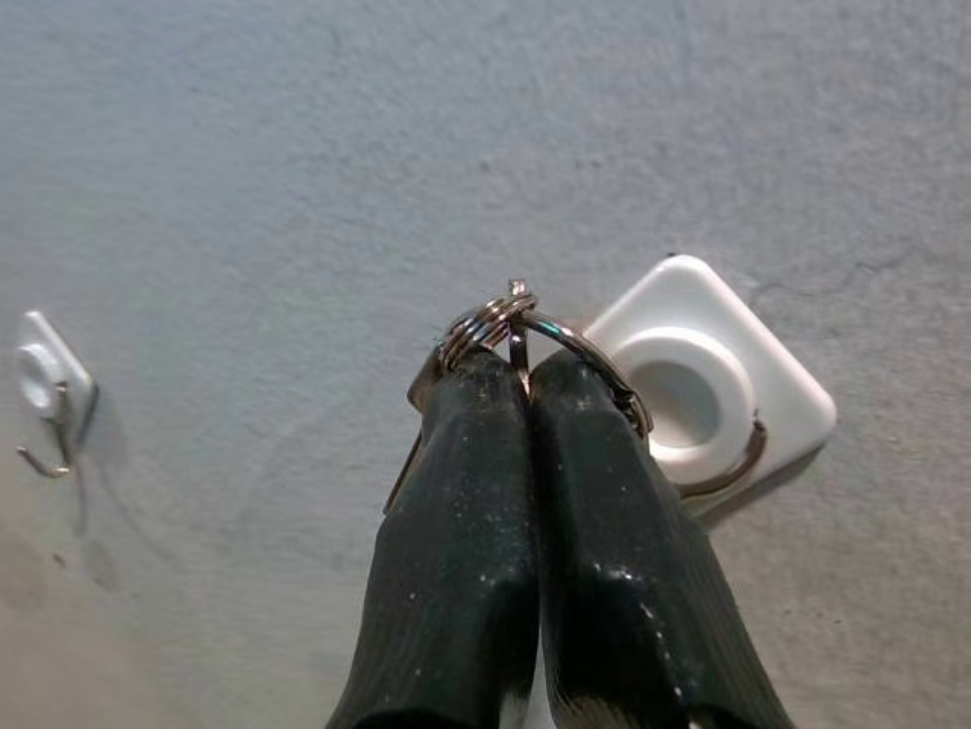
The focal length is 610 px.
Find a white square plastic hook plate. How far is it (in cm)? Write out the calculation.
Pixel: (709, 371)
Edges: (639, 281), (773, 471)
Size in pixels = sqrt((773 - 639)^2 + (471 - 281)^2) = 232 px
Real size ≈ 4.0 cm
Depth = focal length * real size / size in pixels = 610 * 4.0 / 232 = 10.5 cm
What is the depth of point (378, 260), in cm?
14.4
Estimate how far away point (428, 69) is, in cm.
12.2
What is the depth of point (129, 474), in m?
0.24
